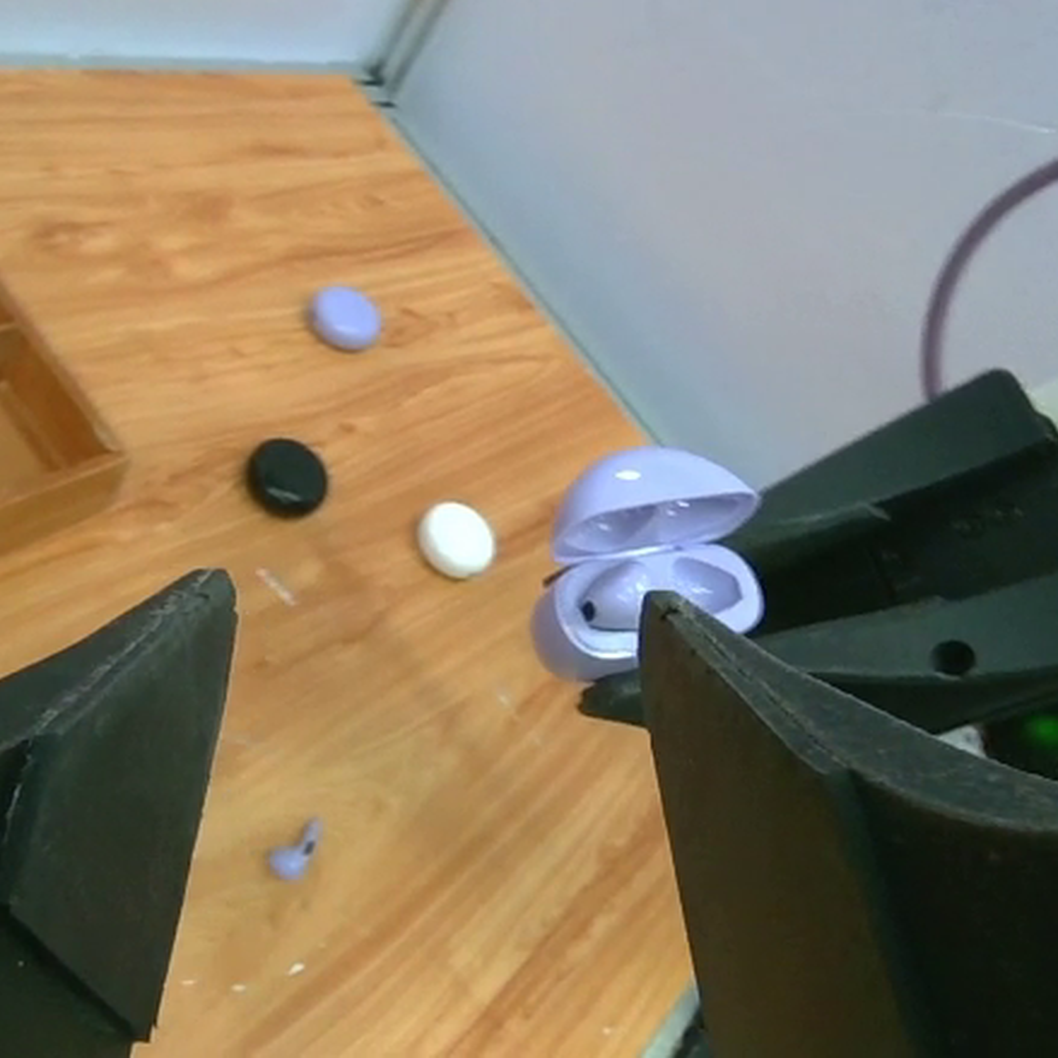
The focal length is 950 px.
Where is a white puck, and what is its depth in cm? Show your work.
Location: (454, 533)
Opposite edges: (427, 512), (484, 568)
Apparent size = sqrt((484 - 427)^2 + (568 - 512)^2) = 80 px
Real size ≈ 4.8 cm
Distance from the camera = focal length * real size / apparent size = 950 * 4.8 / 80 = 57.0 cm
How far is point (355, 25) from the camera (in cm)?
86.7
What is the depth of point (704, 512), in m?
0.19
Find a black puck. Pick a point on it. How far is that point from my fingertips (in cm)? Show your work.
Where the fingertips would meet: at (429, 605), depth ≈ 14.9 cm
Black puck: at (287, 478), depth ≈ 52.5 cm
Ahead = object depth - fingertip depth = 52.5 - 14.9 = 37.6 cm
Right of the fingertips ≈ -8.1 cm
Down from the fingertips ≈ -2.4 cm
Straight-line distance = sqrt(ahead^2 + right^2 + down^2) = sqrt(37.6^2 + (-8.1)^2 + (-2.4)^2) = 38.5 cm
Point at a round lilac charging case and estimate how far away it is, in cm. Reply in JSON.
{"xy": [651, 504], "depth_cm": 18.0}
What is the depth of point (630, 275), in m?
0.84
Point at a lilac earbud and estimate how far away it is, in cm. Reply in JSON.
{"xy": [287, 863], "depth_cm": 41.3}
